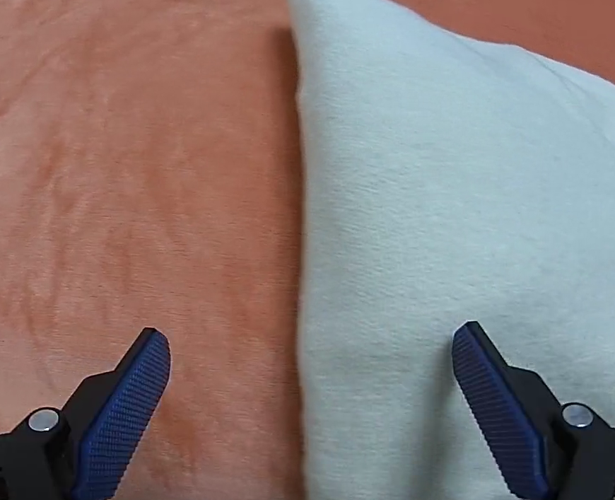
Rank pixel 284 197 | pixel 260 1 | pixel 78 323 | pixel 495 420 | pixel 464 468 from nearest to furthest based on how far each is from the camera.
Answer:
pixel 495 420
pixel 464 468
pixel 78 323
pixel 284 197
pixel 260 1

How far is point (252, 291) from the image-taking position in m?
0.215

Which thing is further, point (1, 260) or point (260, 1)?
point (260, 1)

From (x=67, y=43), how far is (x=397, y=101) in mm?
232

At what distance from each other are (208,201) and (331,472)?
147 millimetres

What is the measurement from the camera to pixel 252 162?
0.792 ft

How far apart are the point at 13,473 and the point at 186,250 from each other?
0.162m

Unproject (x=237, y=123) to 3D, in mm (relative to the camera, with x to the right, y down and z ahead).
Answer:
(-41, -74, 249)

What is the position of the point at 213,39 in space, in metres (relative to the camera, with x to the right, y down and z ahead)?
(-0.064, -0.142, 0.271)

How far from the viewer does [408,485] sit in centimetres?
14.6

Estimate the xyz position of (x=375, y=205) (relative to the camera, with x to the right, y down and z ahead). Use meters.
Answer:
(0.026, -0.017, 0.168)

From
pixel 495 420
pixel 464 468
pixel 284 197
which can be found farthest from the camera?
pixel 284 197

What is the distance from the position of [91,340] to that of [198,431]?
0.066 meters

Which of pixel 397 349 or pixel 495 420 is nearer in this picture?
pixel 495 420

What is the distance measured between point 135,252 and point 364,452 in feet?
0.469

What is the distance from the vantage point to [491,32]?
33.2 cm

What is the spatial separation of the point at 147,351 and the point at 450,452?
0.113 m

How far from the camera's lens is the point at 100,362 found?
18.7 centimetres

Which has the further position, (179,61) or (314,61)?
(179,61)

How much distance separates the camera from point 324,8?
0.673ft

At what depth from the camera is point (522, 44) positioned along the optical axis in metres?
0.336

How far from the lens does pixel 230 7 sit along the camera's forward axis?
287 mm

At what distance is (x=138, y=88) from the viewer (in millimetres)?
246
